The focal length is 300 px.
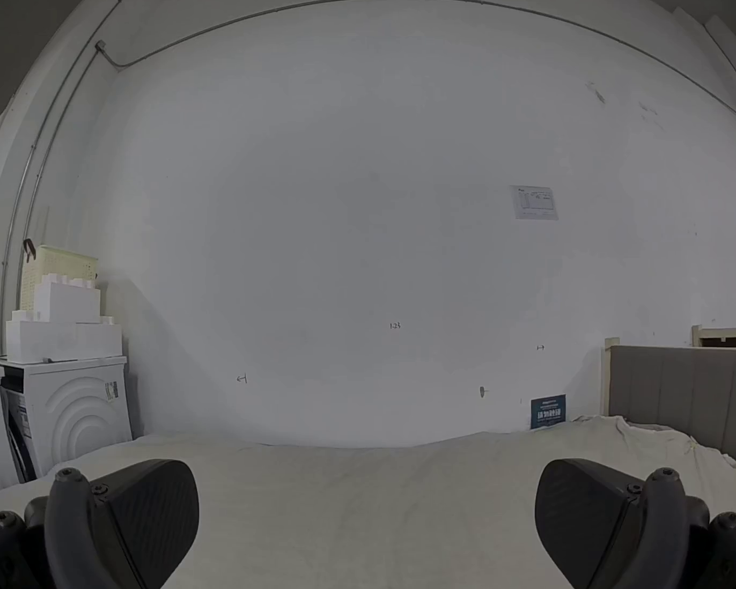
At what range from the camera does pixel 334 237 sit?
1222 millimetres

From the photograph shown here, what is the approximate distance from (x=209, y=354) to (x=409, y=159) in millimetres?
1216

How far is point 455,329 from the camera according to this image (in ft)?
3.768

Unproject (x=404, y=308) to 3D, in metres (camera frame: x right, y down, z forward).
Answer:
(0.140, 0.052, 1.170)

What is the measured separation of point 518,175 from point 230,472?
1.619 metres

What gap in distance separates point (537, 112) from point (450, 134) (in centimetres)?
55.4

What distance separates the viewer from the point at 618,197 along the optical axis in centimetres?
117.9

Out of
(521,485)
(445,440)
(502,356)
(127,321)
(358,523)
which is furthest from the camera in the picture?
(127,321)

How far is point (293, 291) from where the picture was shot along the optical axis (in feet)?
3.946

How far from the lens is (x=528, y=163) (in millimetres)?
1224

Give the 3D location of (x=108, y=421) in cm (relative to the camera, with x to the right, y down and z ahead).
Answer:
(-110.7, 52.2, 90.3)

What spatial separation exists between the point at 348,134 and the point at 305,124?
226 mm

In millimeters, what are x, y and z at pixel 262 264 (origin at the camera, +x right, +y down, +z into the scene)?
(-441, -128, 1225)

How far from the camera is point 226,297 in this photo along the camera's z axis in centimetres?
121.6

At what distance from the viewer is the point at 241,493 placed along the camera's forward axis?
64.6cm

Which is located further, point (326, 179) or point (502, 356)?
point (326, 179)

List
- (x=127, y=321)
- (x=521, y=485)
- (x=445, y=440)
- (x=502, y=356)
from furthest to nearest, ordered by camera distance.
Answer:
(x=127, y=321)
(x=502, y=356)
(x=445, y=440)
(x=521, y=485)

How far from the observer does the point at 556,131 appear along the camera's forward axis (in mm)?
1242

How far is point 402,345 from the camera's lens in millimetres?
1150

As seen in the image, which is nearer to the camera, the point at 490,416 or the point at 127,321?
the point at 490,416

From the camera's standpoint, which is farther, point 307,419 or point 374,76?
point 374,76

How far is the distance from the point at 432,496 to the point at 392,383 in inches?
20.57

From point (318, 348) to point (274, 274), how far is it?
1.167 ft
